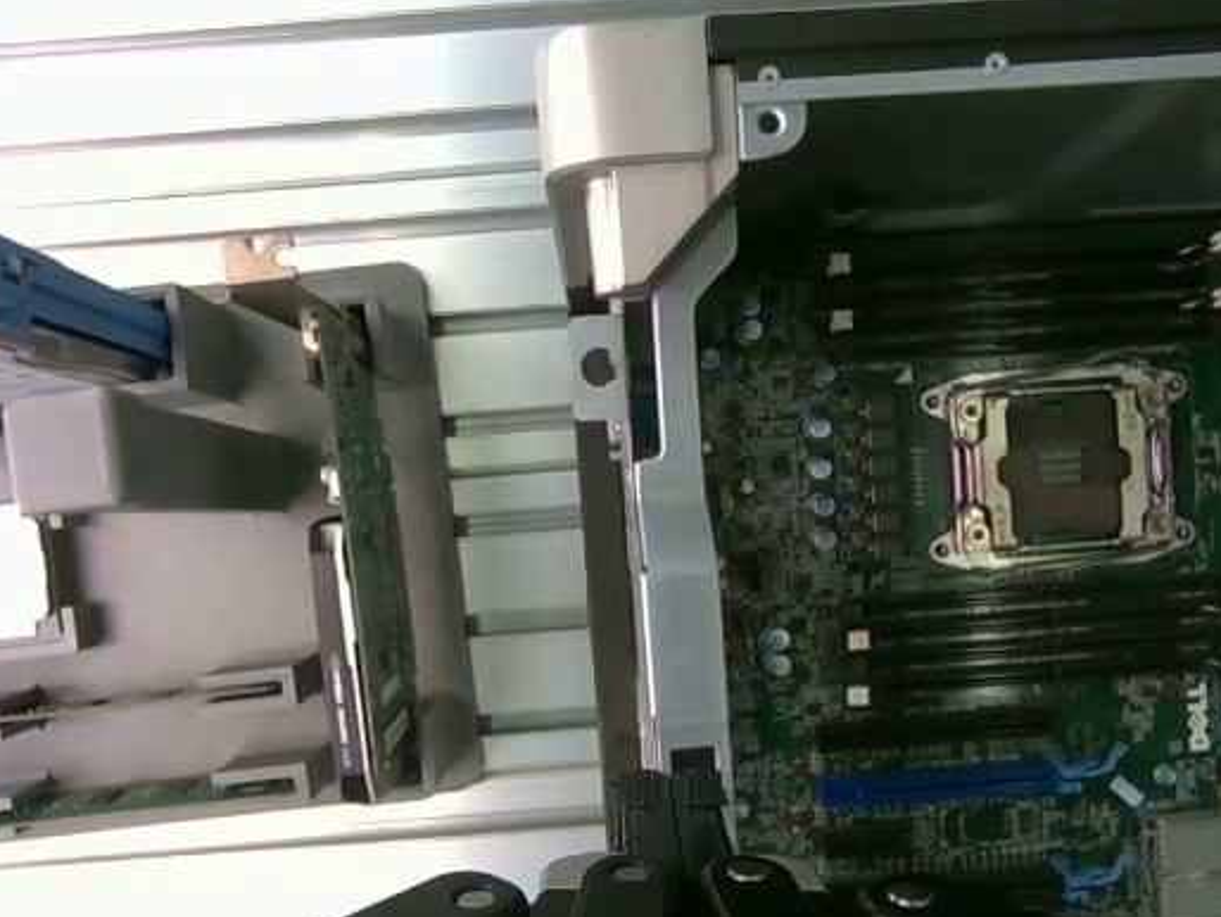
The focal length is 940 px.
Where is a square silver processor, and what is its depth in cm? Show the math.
Pixel: (1060, 452)
Opposite edges: (952, 472), (1170, 461)
Size in the image = √((1170 - 952)² + (472 - 461)²) = 218 px
Actual size ≈ 8.4 cm
Distance = focal length × actual size / size in the image = 940 × 8.4 / 218 = 36.2 cm
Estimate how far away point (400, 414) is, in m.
0.363
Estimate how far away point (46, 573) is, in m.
0.348
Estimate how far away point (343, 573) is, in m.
0.289
